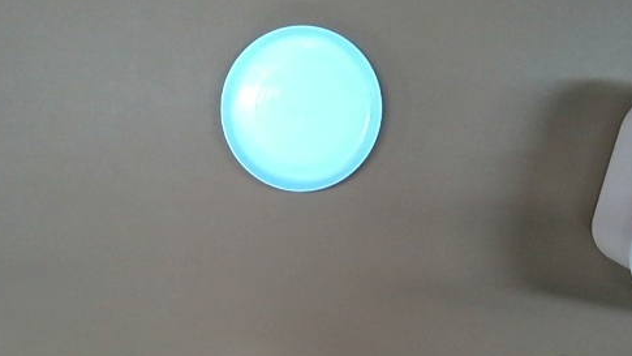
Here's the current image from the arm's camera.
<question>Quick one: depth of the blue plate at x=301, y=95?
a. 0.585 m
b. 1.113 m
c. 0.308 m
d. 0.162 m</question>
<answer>a.</answer>
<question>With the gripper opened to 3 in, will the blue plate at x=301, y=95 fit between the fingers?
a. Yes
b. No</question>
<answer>b.</answer>
